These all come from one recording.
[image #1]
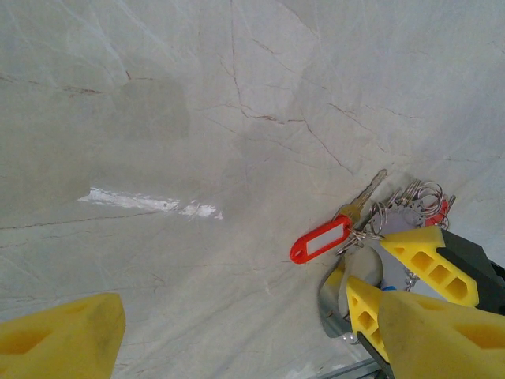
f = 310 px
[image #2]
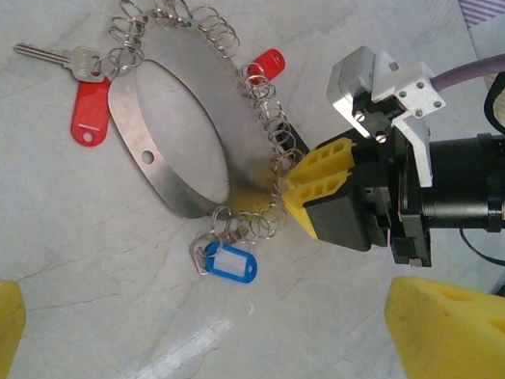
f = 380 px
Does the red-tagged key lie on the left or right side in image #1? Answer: Right.
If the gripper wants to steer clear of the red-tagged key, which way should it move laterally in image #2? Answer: Right.
